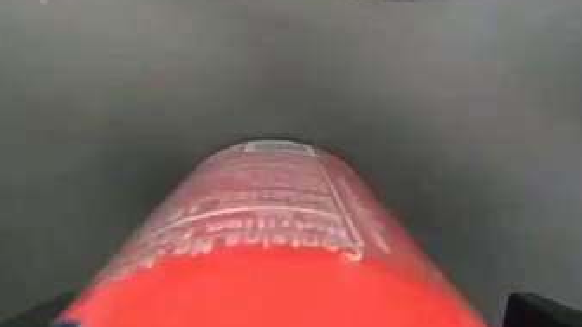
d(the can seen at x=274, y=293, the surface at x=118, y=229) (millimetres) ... 120
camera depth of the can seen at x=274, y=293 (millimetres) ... 56
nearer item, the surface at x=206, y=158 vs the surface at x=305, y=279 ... surface at x=305, y=279
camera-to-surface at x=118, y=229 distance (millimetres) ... 165
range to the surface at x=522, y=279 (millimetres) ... 172
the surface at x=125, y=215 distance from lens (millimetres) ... 164
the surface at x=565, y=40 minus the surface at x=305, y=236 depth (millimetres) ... 96
